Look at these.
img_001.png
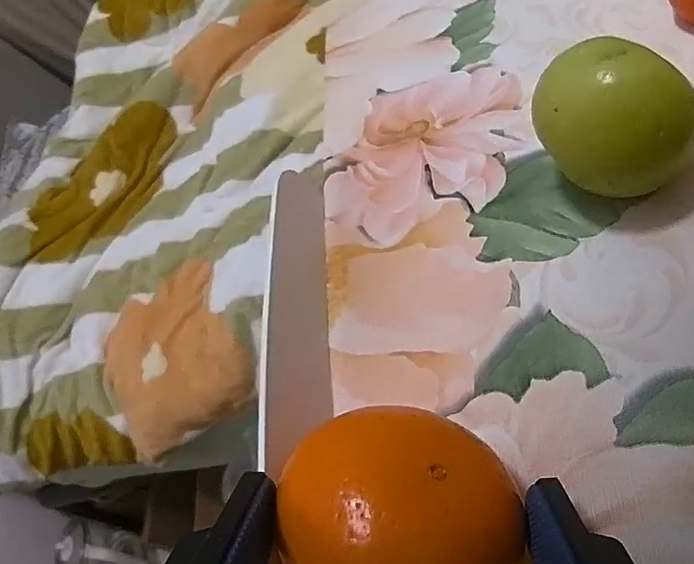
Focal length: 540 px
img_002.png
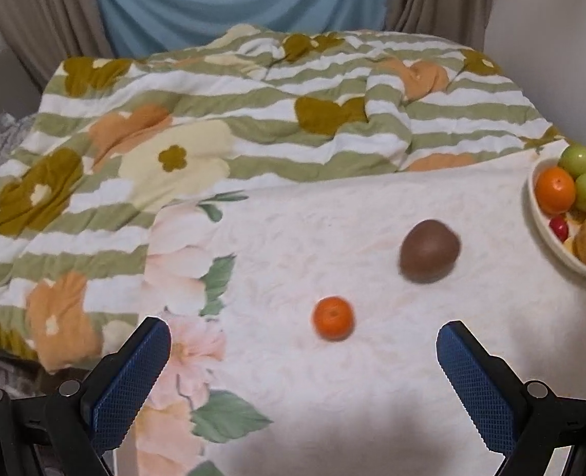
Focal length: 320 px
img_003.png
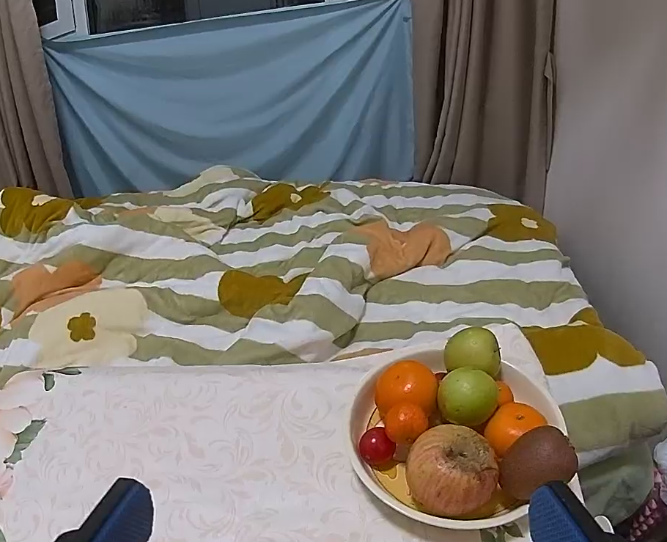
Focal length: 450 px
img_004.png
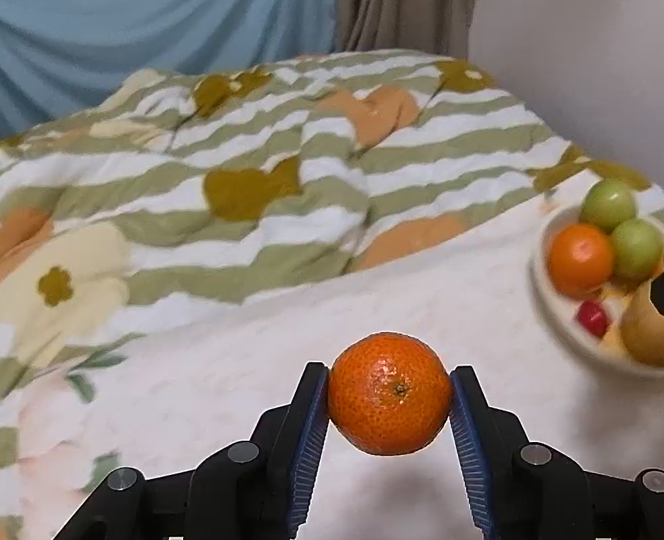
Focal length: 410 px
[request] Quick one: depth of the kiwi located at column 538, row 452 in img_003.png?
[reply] around 28.3 centimetres
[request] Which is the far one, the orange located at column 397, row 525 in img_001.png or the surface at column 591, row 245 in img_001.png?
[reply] the surface at column 591, row 245 in img_001.png
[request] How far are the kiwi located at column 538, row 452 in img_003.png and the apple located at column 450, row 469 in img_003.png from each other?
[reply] around 6.9 centimetres
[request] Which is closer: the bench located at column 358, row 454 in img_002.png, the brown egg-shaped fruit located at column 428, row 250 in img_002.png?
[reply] the bench
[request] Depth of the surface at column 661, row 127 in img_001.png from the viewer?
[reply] around 12.5 centimetres
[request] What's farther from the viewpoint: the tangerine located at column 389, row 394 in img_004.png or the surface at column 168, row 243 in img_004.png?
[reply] the surface at column 168, row 243 in img_004.png
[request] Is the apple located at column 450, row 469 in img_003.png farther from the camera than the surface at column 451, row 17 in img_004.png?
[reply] no
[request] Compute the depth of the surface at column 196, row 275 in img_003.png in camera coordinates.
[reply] around 92.2 centimetres
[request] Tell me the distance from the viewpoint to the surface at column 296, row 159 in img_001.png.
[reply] around 61.3 centimetres
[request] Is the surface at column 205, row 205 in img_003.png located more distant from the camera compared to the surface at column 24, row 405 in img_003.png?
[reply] yes
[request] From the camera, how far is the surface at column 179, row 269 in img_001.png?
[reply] around 63.1 centimetres
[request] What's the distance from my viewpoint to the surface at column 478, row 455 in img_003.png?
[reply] around 29.6 centimetres
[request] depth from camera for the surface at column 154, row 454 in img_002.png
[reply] around 21.2 centimetres
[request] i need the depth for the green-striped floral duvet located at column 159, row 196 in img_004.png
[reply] around 67.7 centimetres
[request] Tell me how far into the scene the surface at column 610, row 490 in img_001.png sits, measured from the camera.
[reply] around 11.6 centimetres
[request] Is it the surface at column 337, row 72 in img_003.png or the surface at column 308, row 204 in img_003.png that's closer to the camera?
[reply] the surface at column 308, row 204 in img_003.png
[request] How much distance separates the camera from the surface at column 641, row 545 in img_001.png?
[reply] around 10.4 centimetres
